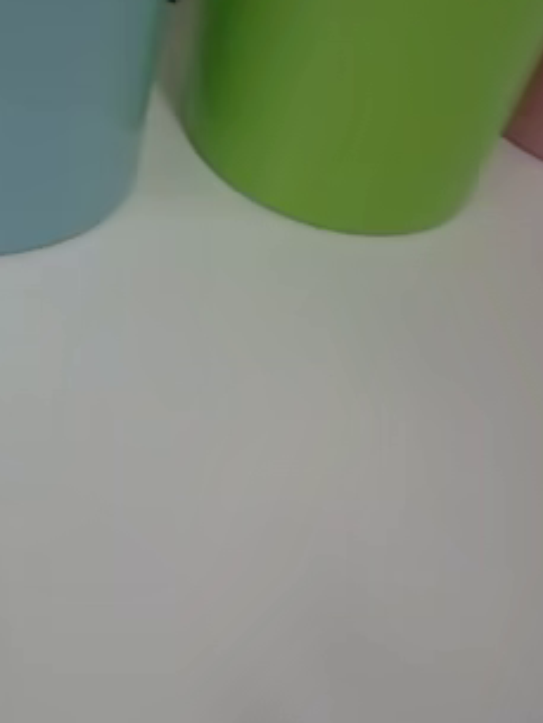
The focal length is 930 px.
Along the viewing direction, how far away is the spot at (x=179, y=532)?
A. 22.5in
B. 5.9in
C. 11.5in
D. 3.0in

C

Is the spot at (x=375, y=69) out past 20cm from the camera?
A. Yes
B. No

A

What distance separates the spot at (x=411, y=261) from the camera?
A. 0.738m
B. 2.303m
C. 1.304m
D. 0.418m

D

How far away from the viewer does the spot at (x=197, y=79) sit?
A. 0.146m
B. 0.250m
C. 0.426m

C

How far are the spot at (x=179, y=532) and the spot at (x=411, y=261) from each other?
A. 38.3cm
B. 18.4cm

B

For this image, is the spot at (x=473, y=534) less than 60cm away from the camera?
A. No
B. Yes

B

